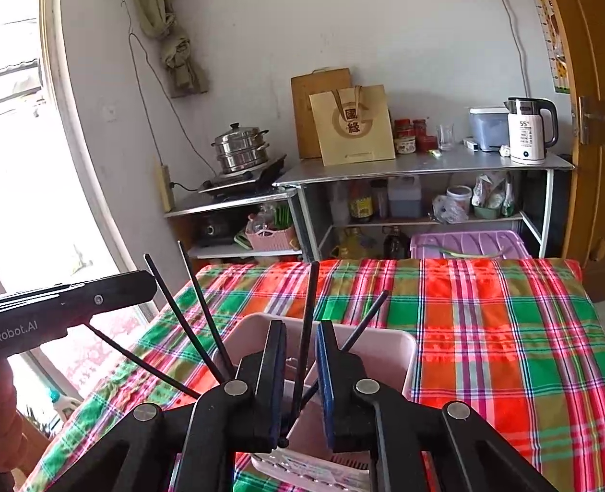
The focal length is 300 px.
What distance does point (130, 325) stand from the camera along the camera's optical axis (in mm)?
1694

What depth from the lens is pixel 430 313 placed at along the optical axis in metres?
0.382

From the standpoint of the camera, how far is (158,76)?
1261 millimetres

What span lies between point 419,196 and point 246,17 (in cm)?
130.6

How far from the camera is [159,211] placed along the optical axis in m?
1.359

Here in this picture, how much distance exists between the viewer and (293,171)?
49.75 inches

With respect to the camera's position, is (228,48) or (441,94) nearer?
(441,94)

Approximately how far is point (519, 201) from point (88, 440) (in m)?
1.689

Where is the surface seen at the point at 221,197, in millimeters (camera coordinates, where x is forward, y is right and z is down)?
(1294, -366, -221)

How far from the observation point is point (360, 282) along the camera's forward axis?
1.569ft

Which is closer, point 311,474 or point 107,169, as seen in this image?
point 311,474

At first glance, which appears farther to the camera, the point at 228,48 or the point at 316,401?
the point at 228,48

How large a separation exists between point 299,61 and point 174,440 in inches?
62.06

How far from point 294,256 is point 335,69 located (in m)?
0.927

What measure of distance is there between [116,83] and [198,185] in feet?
2.515

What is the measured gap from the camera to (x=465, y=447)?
0.050 m

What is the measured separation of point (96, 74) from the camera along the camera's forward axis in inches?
36.93

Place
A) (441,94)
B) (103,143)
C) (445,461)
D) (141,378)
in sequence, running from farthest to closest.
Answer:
(441,94) > (103,143) > (141,378) > (445,461)

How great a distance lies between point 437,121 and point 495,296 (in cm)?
114.0

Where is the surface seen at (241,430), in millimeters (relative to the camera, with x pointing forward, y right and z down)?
(64, -16, 47)

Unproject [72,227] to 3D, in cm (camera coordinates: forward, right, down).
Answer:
(284.8, -285.4, -26.1)

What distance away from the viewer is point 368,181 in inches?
54.07

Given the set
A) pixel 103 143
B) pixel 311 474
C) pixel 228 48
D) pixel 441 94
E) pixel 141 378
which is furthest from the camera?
pixel 228 48
